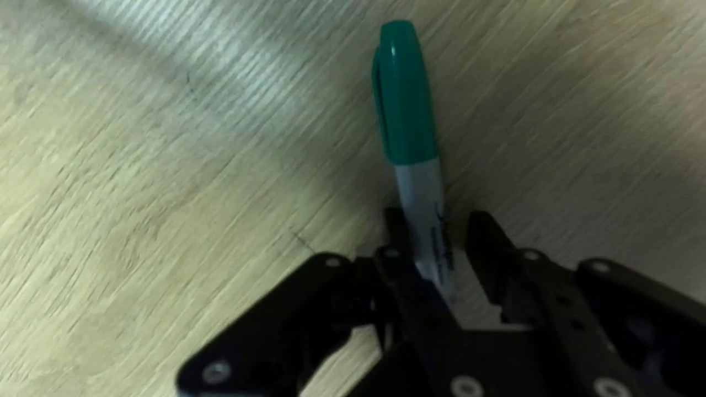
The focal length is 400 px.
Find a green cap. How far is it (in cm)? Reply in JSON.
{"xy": [400, 84], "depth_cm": 14.7}
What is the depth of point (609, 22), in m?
0.161
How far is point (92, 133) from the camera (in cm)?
16.7
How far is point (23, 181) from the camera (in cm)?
17.1
